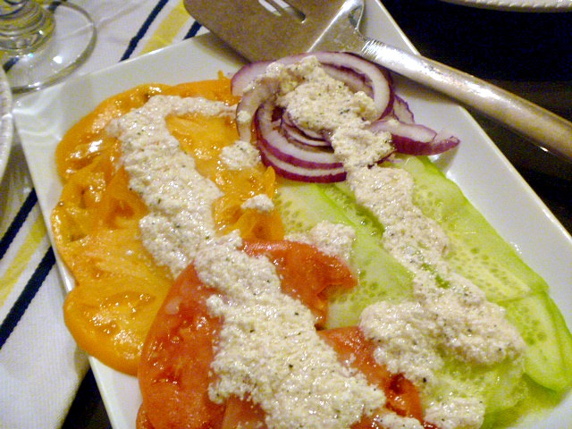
Input: What is the true 3D distance from the cucumber slice @ (x=365, y=247) to the sliced red onion @ (x=332, y=63)?
Output: The distance separating the cucumber slice @ (x=365, y=247) and the sliced red onion @ (x=332, y=63) is roughly 11.7 cm.
Input: What is the true 3D distance from the spot at pixel (x=203, y=164) to the red onion ring @ (x=415, y=138)?
Output: The distance separating the spot at pixel (x=203, y=164) and the red onion ring @ (x=415, y=138) is roughly 10.4 cm.
Input: What is the true 3D distance from the spot at pixel (x=504, y=177) to the spot at pixel (x=492, y=318)?
Output: The distance separating the spot at pixel (x=504, y=177) and the spot at pixel (x=492, y=318) is roughly 7.8 cm.
Input: How much distance separates the camera from the sliced red onion @ (x=332, y=63)?
Output: The camera is separated from the sliced red onion @ (x=332, y=63) by 40.9 cm.
Input: Range to the red onion ring @ (x=415, y=138)?
Output: The range from the camera to the red onion ring @ (x=415, y=138) is 37.6 cm.
Input: How far does the cucumber slice @ (x=365, y=247) lie from the point of view of this shot?
Output: The distance between the lens and the cucumber slice @ (x=365, y=247) is 34.0 cm.
Input: What's the camera's distance to the spot at pixel (x=504, y=177)?
Output: The range from the camera to the spot at pixel (x=504, y=177) is 36.2 cm.
